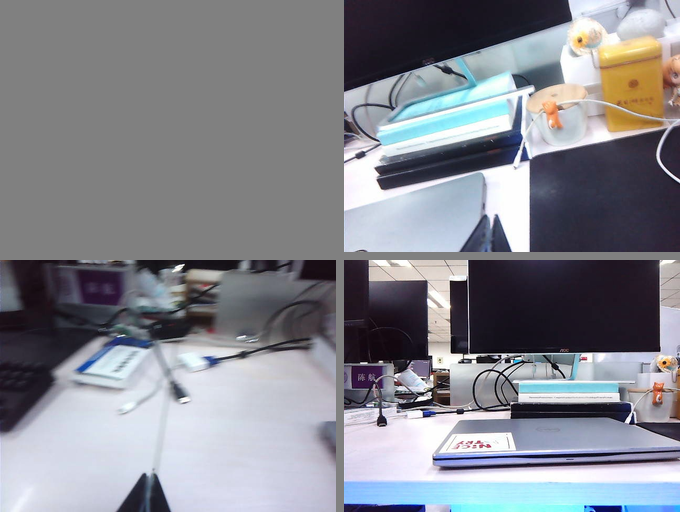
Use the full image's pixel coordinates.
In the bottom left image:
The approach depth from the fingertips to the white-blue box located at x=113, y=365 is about 14 in.
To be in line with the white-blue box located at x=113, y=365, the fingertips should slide 4 in left.
